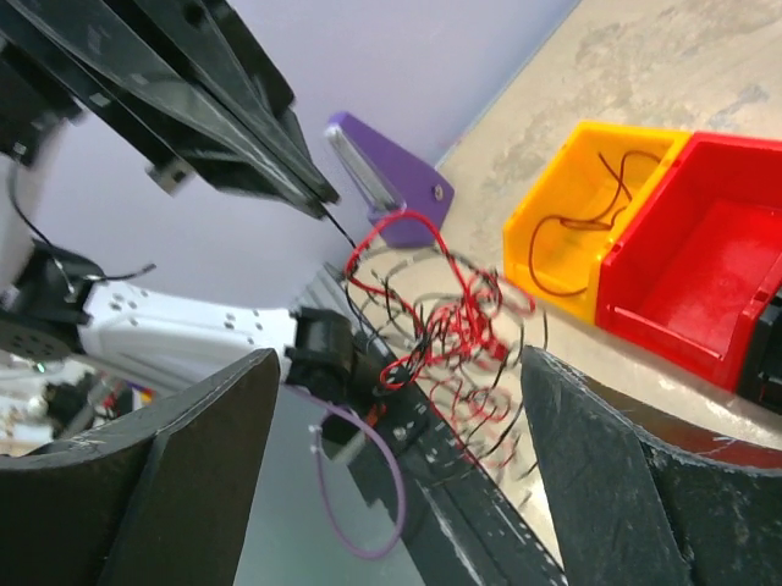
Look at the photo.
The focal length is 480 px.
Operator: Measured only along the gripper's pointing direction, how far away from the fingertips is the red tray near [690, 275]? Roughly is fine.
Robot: 8 inches.
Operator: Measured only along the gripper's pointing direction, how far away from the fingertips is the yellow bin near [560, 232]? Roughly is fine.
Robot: 12 inches.
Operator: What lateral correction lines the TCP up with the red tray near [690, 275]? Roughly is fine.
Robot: Close to 10 inches right.
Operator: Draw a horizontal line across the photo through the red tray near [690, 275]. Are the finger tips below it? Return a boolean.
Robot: True.
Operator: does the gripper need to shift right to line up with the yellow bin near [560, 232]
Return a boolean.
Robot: True
